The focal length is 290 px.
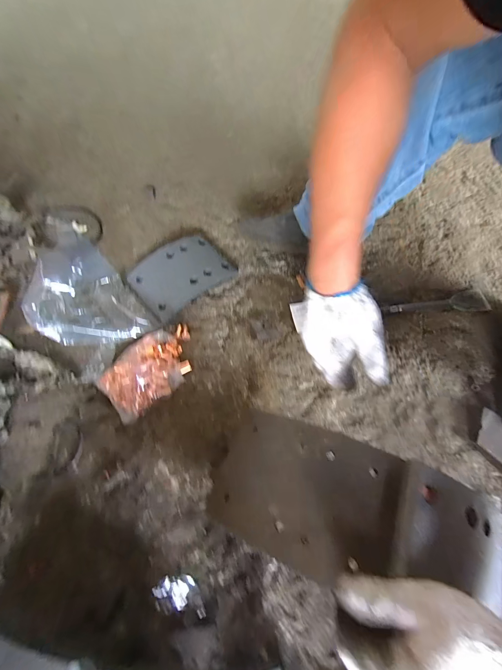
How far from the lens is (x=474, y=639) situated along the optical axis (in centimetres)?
18.8

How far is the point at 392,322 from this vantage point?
54.1cm

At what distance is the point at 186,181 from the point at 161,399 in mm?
577

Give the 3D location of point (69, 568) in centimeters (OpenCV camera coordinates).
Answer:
(-24.1, 31.0, 38.0)

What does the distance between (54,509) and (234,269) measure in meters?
0.491

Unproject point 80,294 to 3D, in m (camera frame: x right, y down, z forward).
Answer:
(-0.332, -0.078, 0.558)

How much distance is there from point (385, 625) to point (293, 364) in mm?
338

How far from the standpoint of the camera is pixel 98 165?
75.1cm

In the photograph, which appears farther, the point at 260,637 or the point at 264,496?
the point at 260,637

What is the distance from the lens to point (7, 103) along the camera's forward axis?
1080mm

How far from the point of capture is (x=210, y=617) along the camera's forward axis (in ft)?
1.170

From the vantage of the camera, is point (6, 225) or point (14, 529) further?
point (6, 225)

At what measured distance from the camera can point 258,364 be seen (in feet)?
1.651

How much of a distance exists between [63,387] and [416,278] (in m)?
0.706

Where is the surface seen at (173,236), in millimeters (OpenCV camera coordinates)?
(-175, -222, 646)

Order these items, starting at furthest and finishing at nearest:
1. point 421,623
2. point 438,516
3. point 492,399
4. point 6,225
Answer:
point 6,225 → point 492,399 → point 438,516 → point 421,623

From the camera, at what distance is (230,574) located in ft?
1.229

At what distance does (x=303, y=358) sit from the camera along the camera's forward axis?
20.07 inches

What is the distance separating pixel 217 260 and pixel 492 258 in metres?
0.605

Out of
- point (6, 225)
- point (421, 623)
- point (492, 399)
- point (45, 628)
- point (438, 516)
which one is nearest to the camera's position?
point (421, 623)

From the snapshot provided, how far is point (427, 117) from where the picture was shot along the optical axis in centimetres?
33.4

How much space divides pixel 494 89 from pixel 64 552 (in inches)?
29.75

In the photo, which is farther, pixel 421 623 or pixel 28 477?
pixel 28 477
